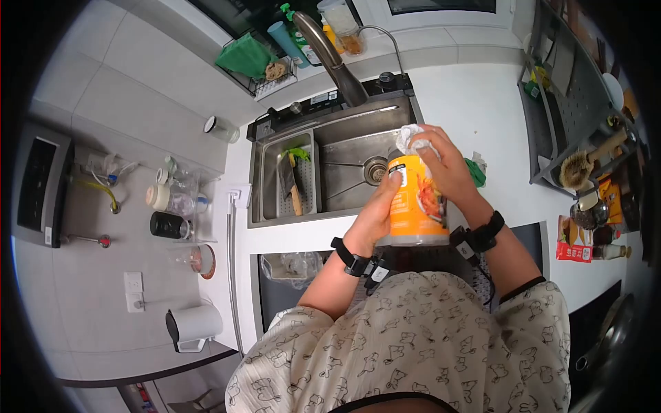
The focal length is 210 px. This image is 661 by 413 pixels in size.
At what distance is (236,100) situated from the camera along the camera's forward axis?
83.1 cm

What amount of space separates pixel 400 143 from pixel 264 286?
0.782 metres

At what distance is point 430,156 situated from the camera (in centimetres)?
26.9

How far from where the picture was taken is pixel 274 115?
0.742 m

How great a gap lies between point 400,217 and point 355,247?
0.088 meters

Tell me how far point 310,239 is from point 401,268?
822 mm

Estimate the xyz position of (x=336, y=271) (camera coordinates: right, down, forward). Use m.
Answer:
(0.004, 0.097, 0.342)

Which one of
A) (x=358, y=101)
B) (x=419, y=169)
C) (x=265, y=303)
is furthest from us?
(x=265, y=303)

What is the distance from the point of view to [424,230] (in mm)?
285

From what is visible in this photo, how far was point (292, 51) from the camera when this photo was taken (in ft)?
1.943

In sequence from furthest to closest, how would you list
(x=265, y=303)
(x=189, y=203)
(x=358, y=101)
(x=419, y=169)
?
(x=265, y=303) > (x=189, y=203) > (x=358, y=101) > (x=419, y=169)

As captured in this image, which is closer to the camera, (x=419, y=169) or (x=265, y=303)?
(x=419, y=169)

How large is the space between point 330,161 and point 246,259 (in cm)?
54.9

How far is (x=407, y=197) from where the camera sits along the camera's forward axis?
0.965 ft

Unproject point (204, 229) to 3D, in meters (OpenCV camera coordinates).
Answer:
(-0.628, 0.077, 0.886)

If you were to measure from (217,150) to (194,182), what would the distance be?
8.10 inches

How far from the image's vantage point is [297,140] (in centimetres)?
88.4

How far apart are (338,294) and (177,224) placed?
80.7 centimetres

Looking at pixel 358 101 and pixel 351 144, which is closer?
pixel 358 101

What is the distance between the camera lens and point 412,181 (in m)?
0.292

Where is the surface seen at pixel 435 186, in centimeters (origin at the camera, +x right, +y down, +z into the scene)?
(14.8, -3.9, 28.2)

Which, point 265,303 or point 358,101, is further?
point 265,303

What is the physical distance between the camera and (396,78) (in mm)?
571
